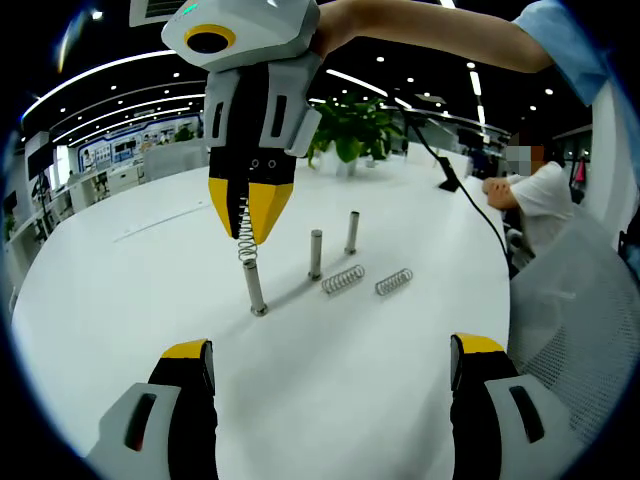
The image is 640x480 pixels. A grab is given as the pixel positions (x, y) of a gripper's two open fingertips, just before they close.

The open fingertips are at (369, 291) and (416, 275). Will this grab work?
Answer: Yes

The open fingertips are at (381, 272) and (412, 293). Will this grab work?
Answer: Yes

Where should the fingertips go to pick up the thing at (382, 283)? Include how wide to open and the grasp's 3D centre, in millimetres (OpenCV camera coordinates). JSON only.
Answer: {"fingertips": [[385, 275], [406, 291]], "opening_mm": 35, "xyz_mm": [79, 47, 242]}

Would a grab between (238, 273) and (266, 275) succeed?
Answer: Yes

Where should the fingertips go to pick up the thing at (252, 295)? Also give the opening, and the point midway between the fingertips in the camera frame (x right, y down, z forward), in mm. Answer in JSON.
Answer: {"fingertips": [[231, 279], [272, 272]], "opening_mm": 36, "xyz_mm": [-66, 27, 172]}

